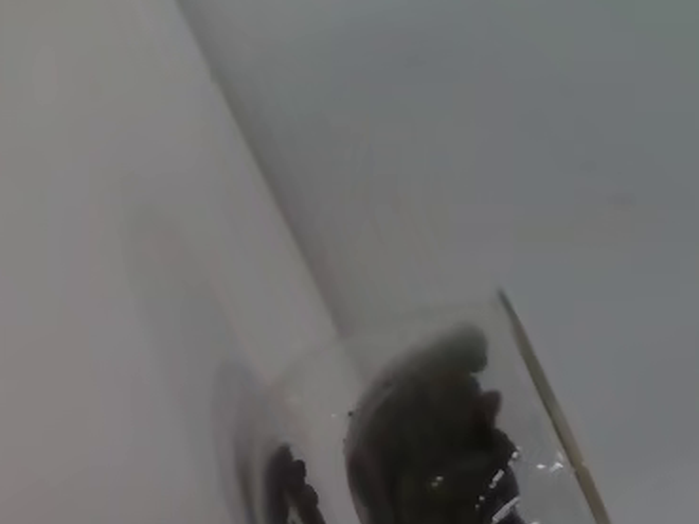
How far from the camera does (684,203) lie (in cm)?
56.7

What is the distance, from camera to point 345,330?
582mm

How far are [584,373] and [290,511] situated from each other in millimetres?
327

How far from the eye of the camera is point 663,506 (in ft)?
2.054

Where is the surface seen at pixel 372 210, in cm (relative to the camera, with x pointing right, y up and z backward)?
(1.1, 2.5, -56.1)

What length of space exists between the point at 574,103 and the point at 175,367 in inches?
12.78

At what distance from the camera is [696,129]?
553 millimetres

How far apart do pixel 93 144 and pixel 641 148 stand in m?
0.334

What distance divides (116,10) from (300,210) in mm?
195

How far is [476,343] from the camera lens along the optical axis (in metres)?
0.292

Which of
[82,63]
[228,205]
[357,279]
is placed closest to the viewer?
[82,63]

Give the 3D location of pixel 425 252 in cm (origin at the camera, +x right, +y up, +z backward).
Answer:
(3.7, 0.5, -57.0)

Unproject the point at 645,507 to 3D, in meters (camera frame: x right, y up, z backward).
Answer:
(0.159, -0.133, -0.626)

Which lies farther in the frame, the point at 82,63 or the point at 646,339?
the point at 646,339

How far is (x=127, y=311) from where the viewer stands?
26.0cm

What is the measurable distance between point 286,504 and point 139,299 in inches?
2.77

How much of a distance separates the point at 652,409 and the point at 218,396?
0.361 meters

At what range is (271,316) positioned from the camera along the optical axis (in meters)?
0.419

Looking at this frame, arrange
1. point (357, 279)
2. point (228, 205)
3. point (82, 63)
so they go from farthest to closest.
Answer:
point (357, 279), point (228, 205), point (82, 63)

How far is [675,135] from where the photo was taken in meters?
0.554

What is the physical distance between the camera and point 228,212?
0.423 metres

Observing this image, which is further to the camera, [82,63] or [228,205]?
[228,205]
